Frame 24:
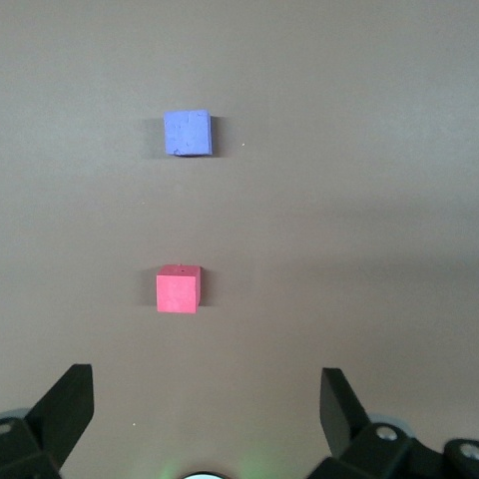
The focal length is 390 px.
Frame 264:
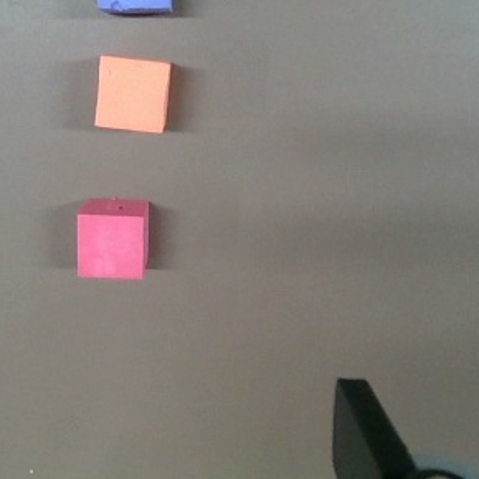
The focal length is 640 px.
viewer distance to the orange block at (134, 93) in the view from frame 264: 54.8 cm
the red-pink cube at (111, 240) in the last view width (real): 6.5 cm
